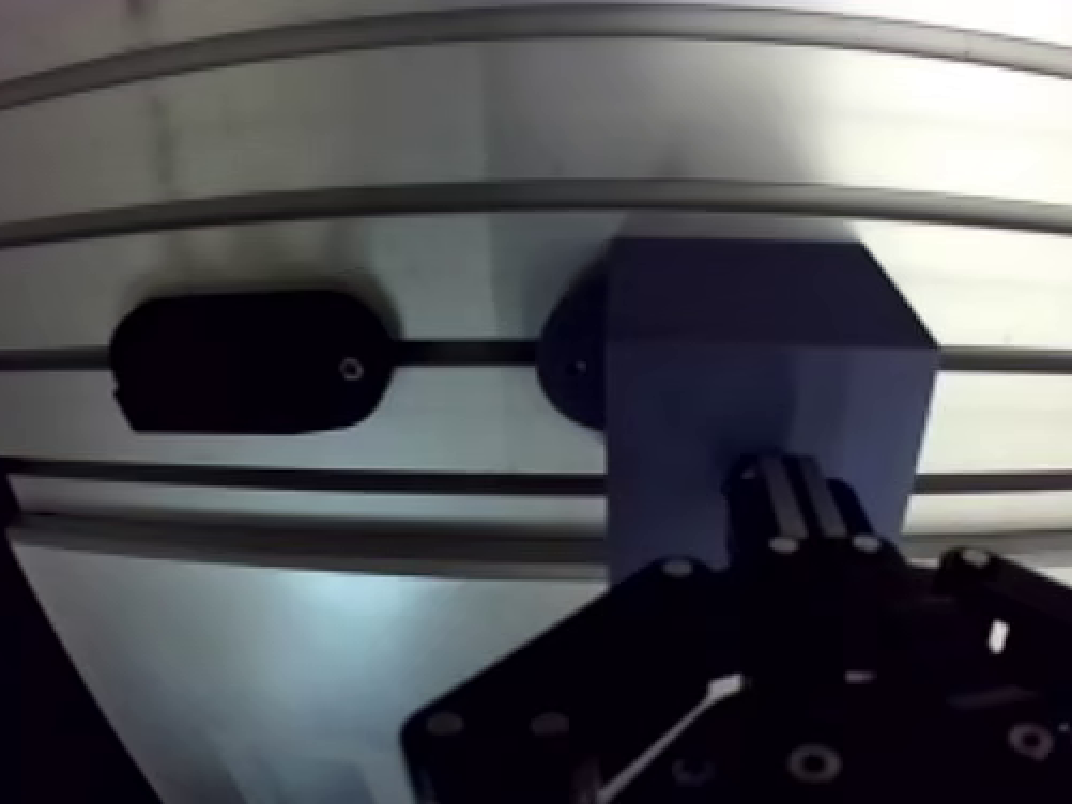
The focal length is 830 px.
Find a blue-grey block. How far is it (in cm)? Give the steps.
Position in the image: (769, 338)
Endpoints: (606, 409), (927, 409)
Size in pixels = 927 - 606 = 321 px
Physical size ~ 7.3 cm
Depth = focal length * physical size / size in pixels = 830 * 7.3 / 321 = 18.9 cm
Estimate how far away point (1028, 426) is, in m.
0.266
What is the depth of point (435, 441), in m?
0.267
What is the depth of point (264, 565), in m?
0.280
